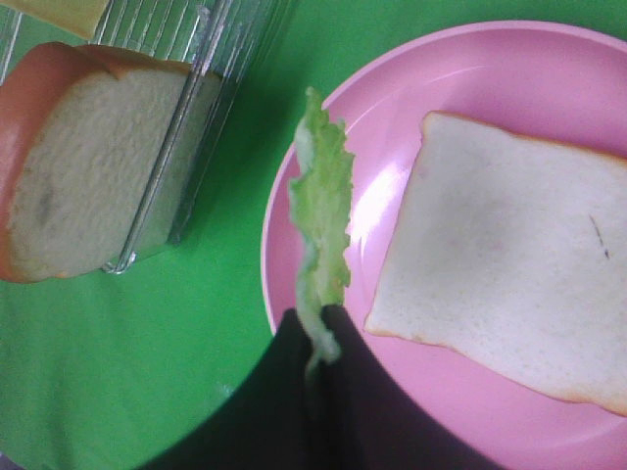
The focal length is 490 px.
Depth reading at the point at <513, 380>, in cm? Format: JSON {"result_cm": 20.7}
In the actual world, the point at <78, 388> is how far from the point at <518, 42>, in cm? Format: JSON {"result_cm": 34.7}
Of the point at <434, 267> and the point at <352, 54>, which lies nearer to the camera? Format: JSON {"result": "point at <434, 267>"}
Judge whether the point at <78, 388> lies more than 20 centimetres away from the camera. Format: JSON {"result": true}
